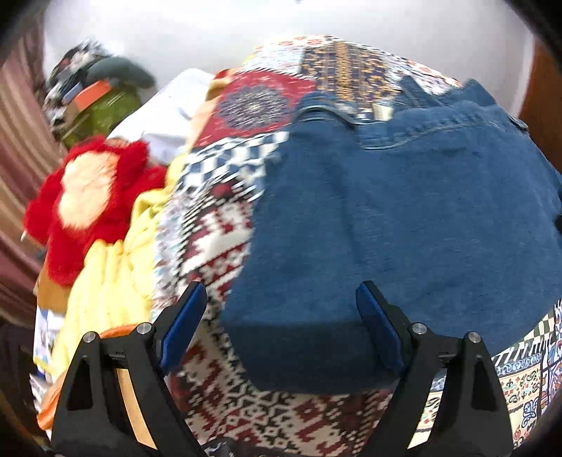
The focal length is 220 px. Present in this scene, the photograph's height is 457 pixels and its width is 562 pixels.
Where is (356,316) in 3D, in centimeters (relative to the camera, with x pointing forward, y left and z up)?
(10.3, -4.0, -4.7)

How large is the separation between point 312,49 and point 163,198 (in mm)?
456

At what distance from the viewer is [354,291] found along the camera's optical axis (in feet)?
0.371

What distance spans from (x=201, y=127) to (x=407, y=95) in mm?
286

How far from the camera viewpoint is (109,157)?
27.5 cm

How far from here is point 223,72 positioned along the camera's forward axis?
0.393m

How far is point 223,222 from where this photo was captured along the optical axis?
0.526 ft

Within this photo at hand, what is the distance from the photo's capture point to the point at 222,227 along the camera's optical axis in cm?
15.8

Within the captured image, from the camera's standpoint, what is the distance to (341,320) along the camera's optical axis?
0.337 feet

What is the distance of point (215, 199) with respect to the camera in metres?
0.165

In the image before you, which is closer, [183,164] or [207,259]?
[207,259]

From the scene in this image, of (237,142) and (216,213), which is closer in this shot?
(216,213)

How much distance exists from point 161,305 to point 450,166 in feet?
0.836

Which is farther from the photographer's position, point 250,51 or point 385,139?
point 250,51

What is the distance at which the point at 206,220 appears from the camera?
0.154 m

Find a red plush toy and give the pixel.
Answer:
(87, 197)

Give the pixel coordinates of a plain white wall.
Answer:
(210, 31)

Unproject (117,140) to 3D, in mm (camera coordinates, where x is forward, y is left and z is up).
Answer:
(328, 342, 180)

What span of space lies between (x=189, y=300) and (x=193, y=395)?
3.13 inches

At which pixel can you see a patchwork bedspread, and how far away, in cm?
[225, 197], 17.0 cm
